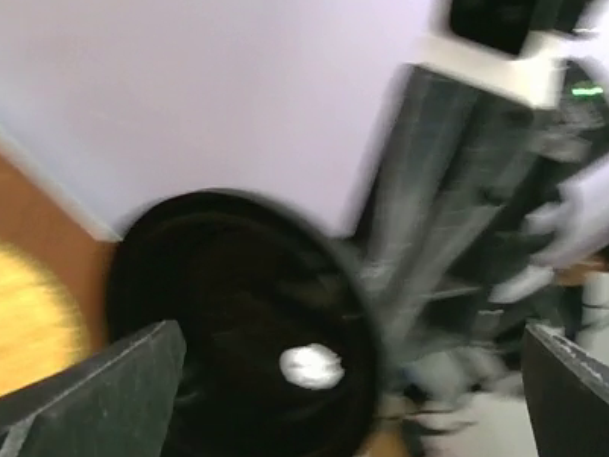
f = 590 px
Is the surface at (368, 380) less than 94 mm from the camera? no
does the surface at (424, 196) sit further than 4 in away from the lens yes
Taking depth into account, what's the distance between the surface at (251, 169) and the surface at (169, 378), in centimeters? 64.9 cm
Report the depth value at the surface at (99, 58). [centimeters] 72.0 cm
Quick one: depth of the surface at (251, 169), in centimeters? 78.1 cm
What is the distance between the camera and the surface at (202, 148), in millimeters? 769 mm
